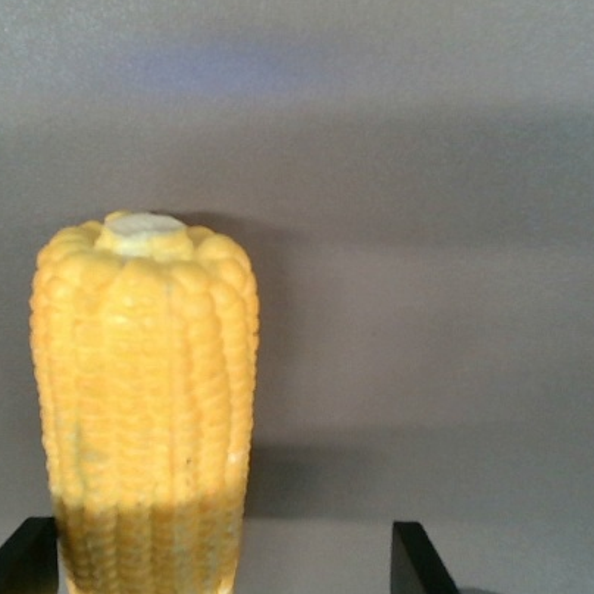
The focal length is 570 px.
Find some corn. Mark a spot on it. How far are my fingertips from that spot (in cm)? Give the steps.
Where the fingertips would meet: at (229, 534), depth: about 16.4 cm
Corn: at (147, 415), depth: about 11.8 cm
Forward = object depth - fingertip depth = 11.8 - 16.4 = -4.6 cm
Right of the fingertips: about -1.4 cm
Down from the fingertips: about -4.1 cm
Distance = sqrt(forward^2 + right^2 + down^2) = sqrt((-4.6)^2 + (-1.4)^2 + (-4.1)^2) = 6.3 cm
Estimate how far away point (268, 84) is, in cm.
13.2
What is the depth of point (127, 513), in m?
0.13
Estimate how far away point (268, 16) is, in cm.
12.6
